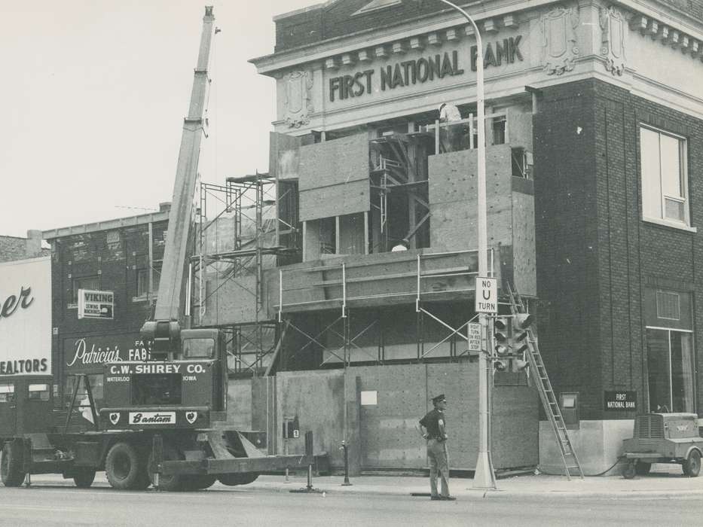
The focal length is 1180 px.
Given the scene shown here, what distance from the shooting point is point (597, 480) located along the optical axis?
25712mm

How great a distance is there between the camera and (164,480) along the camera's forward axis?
23.3 m

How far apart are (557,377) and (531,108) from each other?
6809 mm

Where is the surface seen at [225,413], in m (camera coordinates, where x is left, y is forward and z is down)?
(2.54, 23.86, 3.03)

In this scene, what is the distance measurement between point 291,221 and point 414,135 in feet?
16.5

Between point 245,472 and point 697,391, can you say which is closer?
point 245,472

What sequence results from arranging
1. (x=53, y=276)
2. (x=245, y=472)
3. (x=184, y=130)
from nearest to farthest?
(x=245, y=472), (x=184, y=130), (x=53, y=276)

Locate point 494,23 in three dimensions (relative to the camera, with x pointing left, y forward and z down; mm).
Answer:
(-3614, 29886, -6059)

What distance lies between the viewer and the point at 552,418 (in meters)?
26.2

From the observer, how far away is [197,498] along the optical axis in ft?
67.2

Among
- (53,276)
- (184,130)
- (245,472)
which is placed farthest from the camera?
(53,276)

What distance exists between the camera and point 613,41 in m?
29.1

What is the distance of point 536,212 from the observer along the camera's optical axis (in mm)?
28947

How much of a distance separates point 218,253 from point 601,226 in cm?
1209

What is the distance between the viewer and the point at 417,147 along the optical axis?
30873 mm

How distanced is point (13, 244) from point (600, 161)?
3343cm

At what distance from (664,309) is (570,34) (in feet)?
24.4

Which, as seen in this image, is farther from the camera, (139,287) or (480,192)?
(139,287)

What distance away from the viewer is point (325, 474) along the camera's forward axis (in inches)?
1107

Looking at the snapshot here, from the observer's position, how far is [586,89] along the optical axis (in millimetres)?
28446

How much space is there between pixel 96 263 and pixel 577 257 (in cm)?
1828

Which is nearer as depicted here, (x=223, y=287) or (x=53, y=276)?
(x=223, y=287)

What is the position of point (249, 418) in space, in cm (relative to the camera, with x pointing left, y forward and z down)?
(268, 3094, 405)
